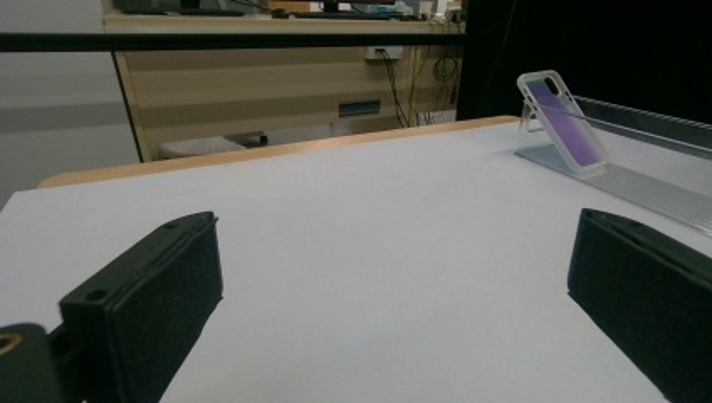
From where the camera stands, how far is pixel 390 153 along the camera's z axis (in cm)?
48.6

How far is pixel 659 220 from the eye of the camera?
344 millimetres

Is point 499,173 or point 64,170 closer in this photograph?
point 499,173

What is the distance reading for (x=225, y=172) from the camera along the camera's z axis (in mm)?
418

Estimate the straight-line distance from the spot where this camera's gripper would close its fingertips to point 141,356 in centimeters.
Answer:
7.2

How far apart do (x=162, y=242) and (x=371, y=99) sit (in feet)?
5.445

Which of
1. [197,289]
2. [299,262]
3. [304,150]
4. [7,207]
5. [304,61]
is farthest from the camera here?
[304,61]

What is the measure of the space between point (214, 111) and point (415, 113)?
93.3 centimetres

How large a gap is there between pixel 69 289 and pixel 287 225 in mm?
158

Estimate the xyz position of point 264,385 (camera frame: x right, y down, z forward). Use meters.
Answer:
(-0.047, 0.094, 0.185)

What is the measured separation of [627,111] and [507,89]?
3.105 feet

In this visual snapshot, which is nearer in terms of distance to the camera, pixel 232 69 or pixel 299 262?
pixel 299 262

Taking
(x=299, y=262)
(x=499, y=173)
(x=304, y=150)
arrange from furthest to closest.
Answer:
(x=304, y=150), (x=499, y=173), (x=299, y=262)

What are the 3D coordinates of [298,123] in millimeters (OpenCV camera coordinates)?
(-251, -335, 1565)

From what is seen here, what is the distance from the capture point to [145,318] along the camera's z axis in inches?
2.45

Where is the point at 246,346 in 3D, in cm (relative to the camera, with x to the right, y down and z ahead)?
(-6.3, 8.2, 20.6)

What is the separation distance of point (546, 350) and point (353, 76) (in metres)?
1.500

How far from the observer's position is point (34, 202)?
34.1cm

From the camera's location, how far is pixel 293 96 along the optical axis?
1496mm

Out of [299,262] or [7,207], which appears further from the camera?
[7,207]

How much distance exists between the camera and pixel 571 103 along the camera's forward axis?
484 millimetres

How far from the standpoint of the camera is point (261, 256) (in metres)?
0.281

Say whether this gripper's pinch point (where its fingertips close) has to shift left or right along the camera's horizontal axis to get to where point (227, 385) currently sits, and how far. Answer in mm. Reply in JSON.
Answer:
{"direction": "left", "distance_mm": 75}

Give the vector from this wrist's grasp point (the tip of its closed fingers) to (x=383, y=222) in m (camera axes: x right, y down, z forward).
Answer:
(0.015, 0.011, 0.217)

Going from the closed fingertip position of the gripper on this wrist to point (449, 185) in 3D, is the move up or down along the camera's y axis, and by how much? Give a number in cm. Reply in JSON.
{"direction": "up", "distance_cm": 2.5}

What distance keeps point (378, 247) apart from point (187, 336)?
8.86 inches

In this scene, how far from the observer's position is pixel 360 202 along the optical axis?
1.193 feet
